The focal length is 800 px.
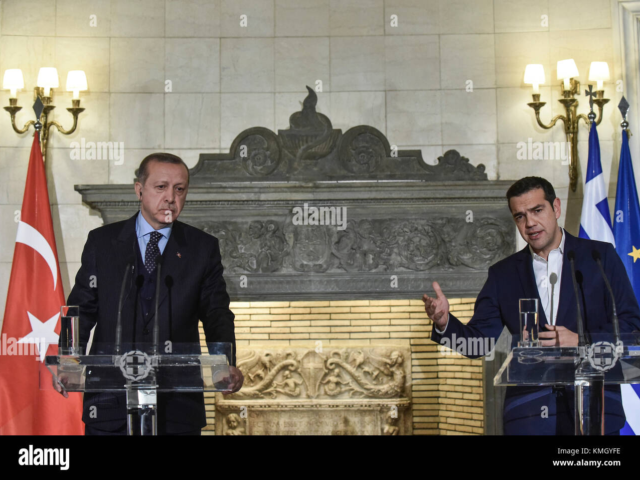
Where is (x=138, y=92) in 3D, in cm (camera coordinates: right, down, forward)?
(-128, -104, 562)

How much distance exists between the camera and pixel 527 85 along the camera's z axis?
563 cm

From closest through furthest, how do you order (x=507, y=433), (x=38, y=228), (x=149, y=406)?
(x=149, y=406) < (x=507, y=433) < (x=38, y=228)

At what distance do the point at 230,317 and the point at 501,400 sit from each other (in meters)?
3.06

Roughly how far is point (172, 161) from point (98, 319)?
65cm

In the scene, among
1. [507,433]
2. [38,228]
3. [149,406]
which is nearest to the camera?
[149,406]

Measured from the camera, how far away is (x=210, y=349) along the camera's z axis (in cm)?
238

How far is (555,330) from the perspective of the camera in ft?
8.20

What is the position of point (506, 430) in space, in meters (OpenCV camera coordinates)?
(0.66, 0.67, 2.81)

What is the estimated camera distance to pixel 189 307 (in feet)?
9.50

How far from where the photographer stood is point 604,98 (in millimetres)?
5466

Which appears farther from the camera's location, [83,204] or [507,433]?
[83,204]

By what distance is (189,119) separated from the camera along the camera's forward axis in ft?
18.5

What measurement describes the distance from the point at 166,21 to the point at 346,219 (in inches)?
75.8

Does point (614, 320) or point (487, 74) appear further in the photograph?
point (487, 74)

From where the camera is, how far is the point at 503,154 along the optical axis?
5.58 m

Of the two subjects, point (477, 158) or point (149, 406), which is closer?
point (149, 406)

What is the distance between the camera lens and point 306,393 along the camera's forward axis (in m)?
5.50

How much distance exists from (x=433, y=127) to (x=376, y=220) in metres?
0.81

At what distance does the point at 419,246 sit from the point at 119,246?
9.35 feet

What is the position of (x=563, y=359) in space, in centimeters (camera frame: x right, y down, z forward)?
(71, 35, 235)

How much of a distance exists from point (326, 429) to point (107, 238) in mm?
2938

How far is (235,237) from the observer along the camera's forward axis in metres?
5.37
